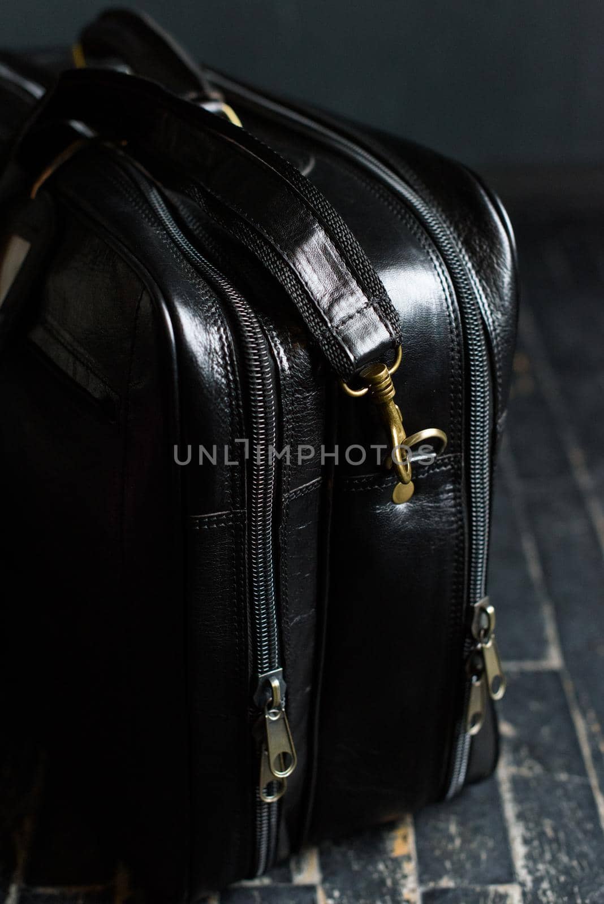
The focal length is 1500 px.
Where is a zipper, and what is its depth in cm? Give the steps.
Pixel: (479, 413)
Edges: (344, 137), (463, 782)
Span in the image = sqrt((463 - 344)^2 + (782 - 137)^2) = 656 px
Physical span: about 40.0 cm
Depth = focal length * physical span / span in the image = 1500 * 40.0 / 656 = 91.5 cm
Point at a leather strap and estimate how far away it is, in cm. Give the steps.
Pixel: (243, 200)
Edges: (67, 72), (398, 330)
Span in the image = sqrt((398 - 67)^2 + (330 - 72)^2) = 420 px
Physical span: about 23.8 cm
Depth = focal length * physical span / span in the image = 1500 * 23.8 / 420 = 85.0 cm
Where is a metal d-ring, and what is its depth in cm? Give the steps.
Pixel: (366, 388)
Edges: (347, 394), (401, 357)
Span in the image = sqrt((401 - 347)^2 + (394 - 357)^2) = 65 px
Physical span: about 3.6 cm
Depth = focal length * physical span / span in the image = 1500 * 3.6 / 65 = 83.1 cm
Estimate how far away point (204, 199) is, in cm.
87.2
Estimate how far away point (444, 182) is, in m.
0.926
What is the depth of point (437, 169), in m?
0.936
